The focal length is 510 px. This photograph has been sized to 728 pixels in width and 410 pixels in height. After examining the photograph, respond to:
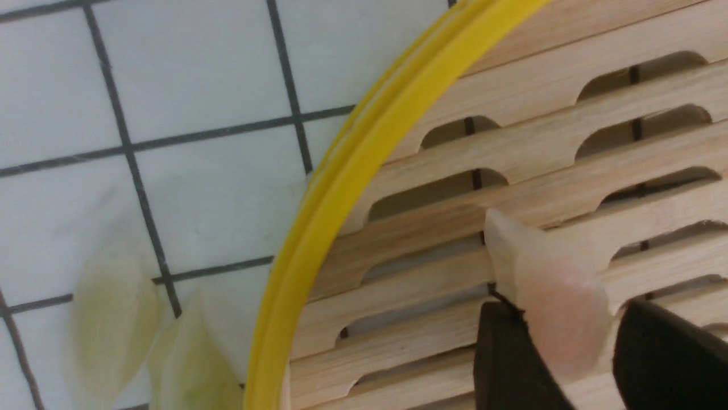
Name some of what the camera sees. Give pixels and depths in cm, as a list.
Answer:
- dumpling (555, 310): 11.0 cm

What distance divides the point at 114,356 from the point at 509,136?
12.9cm

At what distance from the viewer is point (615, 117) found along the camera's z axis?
121 millimetres

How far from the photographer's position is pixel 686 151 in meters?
0.12

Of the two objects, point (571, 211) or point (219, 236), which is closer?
point (571, 211)

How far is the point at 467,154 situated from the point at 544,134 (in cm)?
1.8

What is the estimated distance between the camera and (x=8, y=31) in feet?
0.45

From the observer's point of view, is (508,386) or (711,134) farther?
(711,134)

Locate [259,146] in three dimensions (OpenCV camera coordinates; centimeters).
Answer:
(-3.1, -1.8, 14.6)

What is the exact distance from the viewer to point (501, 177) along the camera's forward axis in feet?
0.41

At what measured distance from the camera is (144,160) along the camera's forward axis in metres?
0.15

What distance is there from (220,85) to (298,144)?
2.6cm

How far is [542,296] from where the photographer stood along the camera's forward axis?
110mm

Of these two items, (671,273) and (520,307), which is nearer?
(520,307)

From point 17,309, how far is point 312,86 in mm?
109

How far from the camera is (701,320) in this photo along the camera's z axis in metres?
0.14

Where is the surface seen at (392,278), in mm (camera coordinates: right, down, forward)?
(6, 17, 131)

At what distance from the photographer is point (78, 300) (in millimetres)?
153
